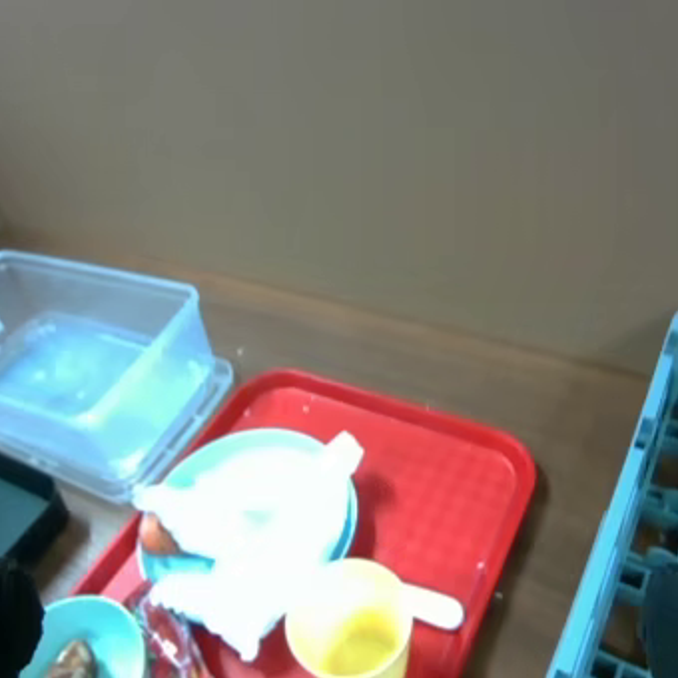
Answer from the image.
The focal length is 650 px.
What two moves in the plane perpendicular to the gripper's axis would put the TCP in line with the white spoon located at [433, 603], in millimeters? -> 67 millimeters right, 280 millimeters down
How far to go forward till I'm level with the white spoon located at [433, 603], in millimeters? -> 276 millimeters
